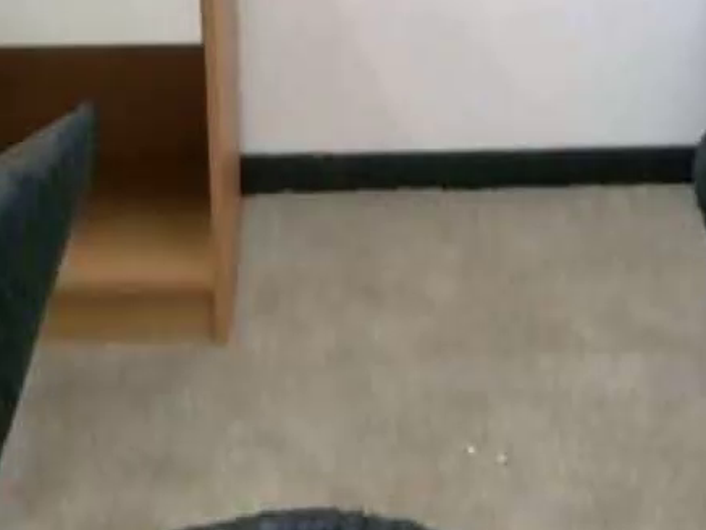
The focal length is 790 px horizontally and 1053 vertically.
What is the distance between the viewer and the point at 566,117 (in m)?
1.21

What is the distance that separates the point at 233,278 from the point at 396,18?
383 millimetres

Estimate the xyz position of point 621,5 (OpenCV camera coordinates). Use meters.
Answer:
(0.399, -0.290, 1.158)

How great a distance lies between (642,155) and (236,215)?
63.6cm

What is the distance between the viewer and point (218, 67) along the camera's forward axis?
83.8 cm

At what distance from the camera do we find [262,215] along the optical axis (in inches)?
45.54

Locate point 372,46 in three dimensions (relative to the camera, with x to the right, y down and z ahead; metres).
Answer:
(0.029, -0.244, 1.152)

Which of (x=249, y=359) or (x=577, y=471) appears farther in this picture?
(x=249, y=359)

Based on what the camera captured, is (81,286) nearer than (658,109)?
Yes

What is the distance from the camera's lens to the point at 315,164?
119.8cm

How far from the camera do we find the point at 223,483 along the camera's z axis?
0.77 m

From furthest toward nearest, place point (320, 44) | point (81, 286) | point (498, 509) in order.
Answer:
point (320, 44) → point (81, 286) → point (498, 509)

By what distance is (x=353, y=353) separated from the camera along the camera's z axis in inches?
36.47

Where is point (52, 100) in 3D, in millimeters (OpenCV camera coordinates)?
(-434, -178, 1112)

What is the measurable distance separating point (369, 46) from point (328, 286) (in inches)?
11.68

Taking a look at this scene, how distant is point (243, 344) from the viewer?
930 mm

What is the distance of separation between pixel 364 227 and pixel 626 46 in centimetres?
44.7

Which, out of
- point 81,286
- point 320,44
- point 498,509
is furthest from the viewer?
point 320,44

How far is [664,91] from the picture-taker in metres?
1.21

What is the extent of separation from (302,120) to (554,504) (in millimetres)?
594

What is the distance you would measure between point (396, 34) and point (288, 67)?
0.16 meters

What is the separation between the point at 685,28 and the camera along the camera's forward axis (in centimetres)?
117.7
